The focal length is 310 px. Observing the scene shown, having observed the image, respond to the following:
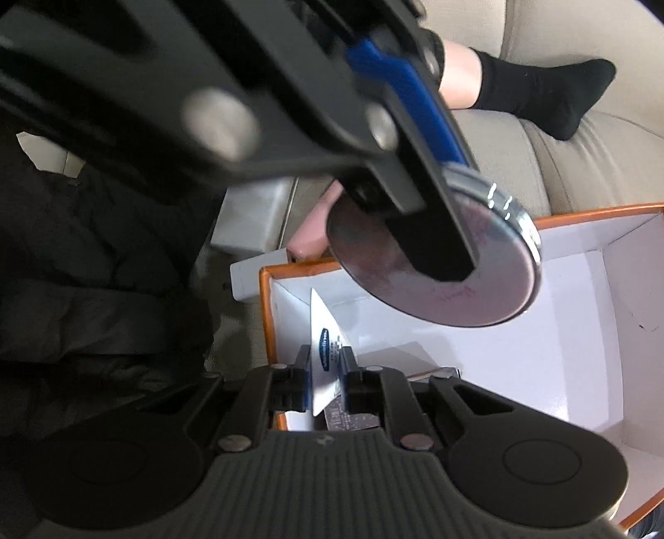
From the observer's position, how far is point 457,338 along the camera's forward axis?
23.4 centimetres

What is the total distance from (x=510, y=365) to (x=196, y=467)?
249mm

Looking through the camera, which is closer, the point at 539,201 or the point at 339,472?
the point at 339,472

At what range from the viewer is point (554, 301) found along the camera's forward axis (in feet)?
0.735

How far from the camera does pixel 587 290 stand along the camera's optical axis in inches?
8.65

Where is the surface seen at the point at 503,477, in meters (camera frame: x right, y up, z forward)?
(0.033, -0.037, 0.043)

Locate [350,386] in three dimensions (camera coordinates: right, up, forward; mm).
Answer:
(7, -34, 96)

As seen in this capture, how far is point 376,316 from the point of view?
9.66 inches

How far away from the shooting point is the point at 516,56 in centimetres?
29.1

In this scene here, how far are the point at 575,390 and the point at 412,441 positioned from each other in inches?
10.22

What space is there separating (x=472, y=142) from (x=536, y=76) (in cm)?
15.4

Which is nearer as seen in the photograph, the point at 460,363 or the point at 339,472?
the point at 339,472

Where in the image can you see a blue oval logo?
(323, 344)

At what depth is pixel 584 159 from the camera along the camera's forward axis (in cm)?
25.8

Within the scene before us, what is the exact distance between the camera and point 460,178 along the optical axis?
8.6cm

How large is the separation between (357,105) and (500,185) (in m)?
0.280

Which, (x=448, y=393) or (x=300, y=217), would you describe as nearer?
(x=448, y=393)

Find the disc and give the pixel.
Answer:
[484,294]

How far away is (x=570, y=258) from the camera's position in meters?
0.230
